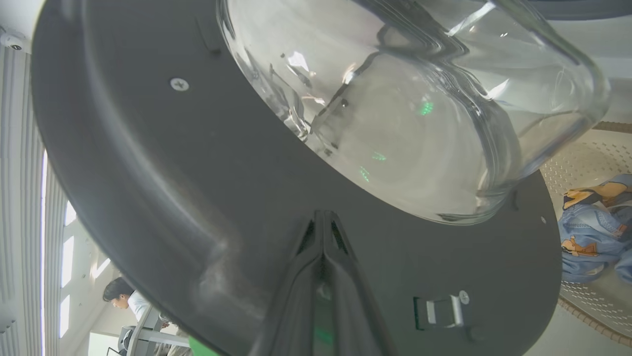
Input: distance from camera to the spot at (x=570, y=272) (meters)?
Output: Approximately 0.339 m.
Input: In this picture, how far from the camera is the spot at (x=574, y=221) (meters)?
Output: 0.303 m, roughly.
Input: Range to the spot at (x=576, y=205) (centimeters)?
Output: About 30.1 cm from the camera.
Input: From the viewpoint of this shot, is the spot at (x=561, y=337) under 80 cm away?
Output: yes
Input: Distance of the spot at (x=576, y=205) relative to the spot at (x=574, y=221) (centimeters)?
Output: Around 2.1 cm, point to point.
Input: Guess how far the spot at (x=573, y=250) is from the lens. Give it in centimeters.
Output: 32.8 cm or so.
